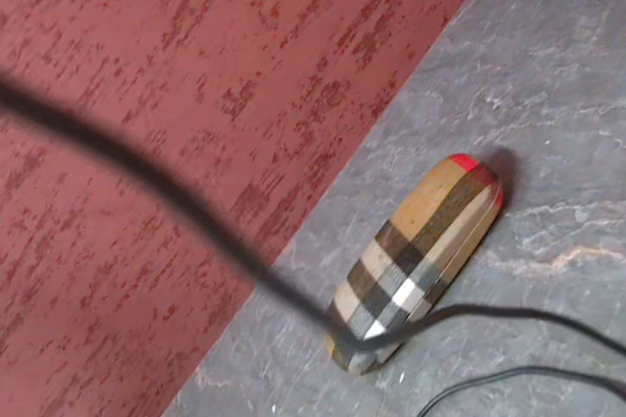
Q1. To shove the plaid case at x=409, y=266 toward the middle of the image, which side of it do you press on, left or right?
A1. Right.

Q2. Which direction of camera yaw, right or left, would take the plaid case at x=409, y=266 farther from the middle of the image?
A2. Left.

